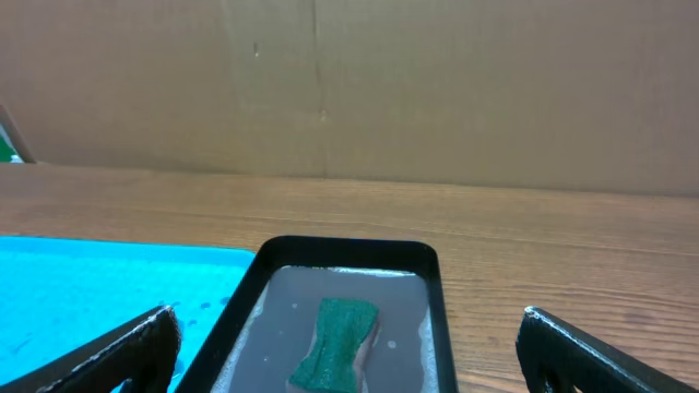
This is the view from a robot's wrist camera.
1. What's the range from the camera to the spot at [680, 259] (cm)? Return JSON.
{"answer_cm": 40.7}
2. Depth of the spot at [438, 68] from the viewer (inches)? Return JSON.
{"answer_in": 20.9}
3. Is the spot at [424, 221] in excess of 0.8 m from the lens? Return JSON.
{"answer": false}
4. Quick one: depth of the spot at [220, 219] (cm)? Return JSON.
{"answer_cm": 52.9}
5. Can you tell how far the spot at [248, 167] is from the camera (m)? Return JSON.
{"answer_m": 0.687}
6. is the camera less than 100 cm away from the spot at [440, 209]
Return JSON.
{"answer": true}
